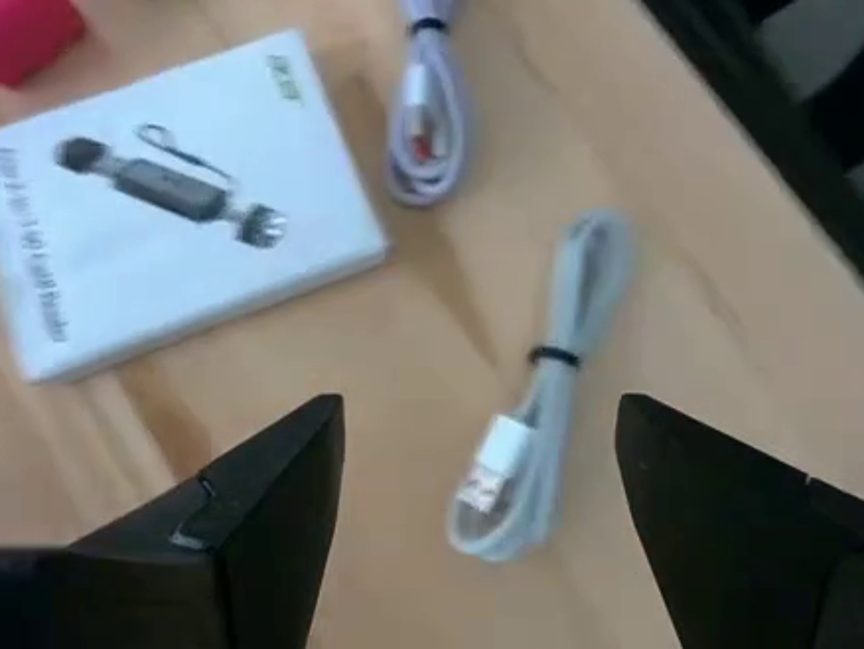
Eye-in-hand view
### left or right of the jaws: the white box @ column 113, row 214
Left, no doubt.

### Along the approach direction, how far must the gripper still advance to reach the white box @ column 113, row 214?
Roughly 10.5 cm.

